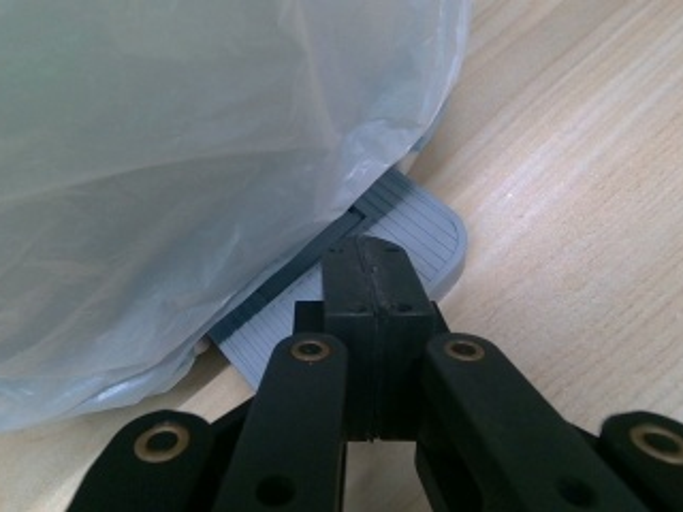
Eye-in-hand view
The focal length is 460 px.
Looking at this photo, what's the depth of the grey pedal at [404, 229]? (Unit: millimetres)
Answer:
122 millimetres
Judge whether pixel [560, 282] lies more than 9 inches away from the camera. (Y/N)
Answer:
N
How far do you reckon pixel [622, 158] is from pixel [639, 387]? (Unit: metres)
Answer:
0.064 metres
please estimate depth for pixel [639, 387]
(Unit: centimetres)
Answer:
9.9 centimetres
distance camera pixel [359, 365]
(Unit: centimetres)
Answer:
7.3 centimetres
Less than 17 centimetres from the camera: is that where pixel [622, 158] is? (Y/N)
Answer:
Y
